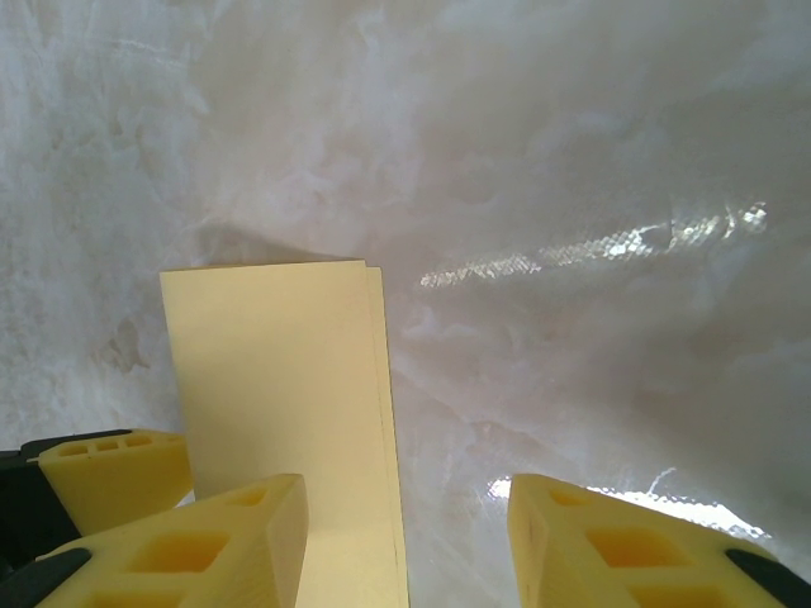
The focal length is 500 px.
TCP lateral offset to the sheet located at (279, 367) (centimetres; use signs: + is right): -4.0
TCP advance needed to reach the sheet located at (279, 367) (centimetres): 6.3
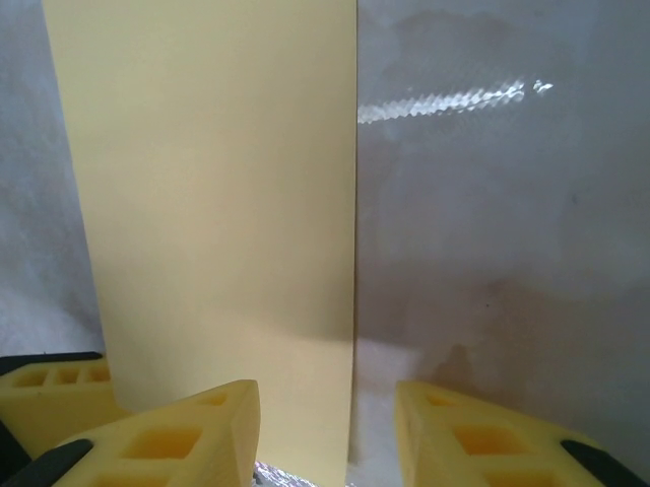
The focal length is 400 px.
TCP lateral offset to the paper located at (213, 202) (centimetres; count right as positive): -3.1
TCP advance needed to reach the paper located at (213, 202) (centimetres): 3.6
